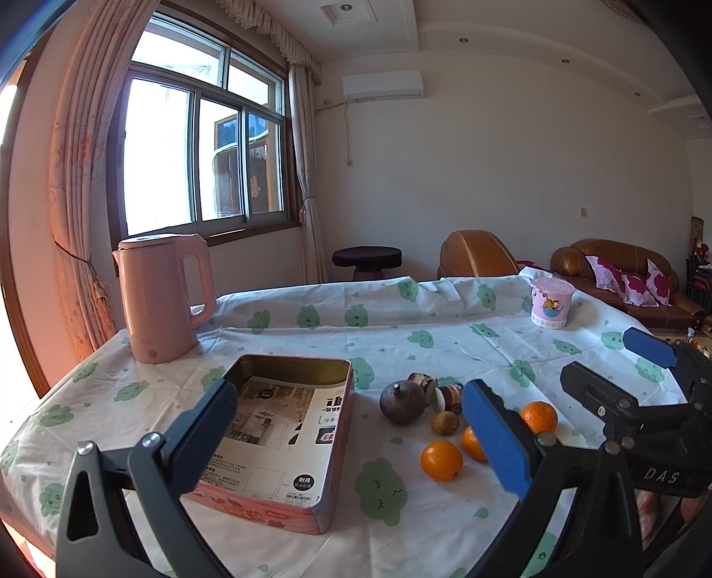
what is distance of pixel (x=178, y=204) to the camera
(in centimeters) About 122.0 centimeters.
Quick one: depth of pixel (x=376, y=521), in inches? About 6.4 inches.
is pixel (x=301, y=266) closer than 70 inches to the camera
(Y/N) N.
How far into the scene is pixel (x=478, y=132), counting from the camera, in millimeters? About 2005 millimeters.
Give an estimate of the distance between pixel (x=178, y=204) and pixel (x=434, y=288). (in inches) About 55.4 inches.
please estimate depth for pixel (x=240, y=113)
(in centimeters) About 153.6 centimeters.
